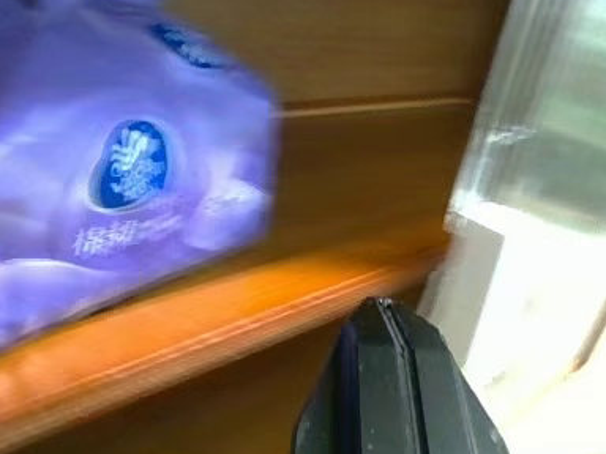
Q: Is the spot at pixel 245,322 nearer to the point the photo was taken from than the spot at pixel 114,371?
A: No
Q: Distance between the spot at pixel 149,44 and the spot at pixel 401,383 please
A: Estimated: 0.138 meters.
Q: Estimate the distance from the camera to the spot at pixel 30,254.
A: Approximately 0.163 meters.
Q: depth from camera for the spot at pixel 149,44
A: About 0.182 meters from the camera.
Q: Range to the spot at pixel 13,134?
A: It's roughly 0.151 meters from the lens.
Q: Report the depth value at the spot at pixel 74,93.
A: 0.161 meters, roughly.
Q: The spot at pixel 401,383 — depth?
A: Roughly 0.078 meters from the viewpoint.
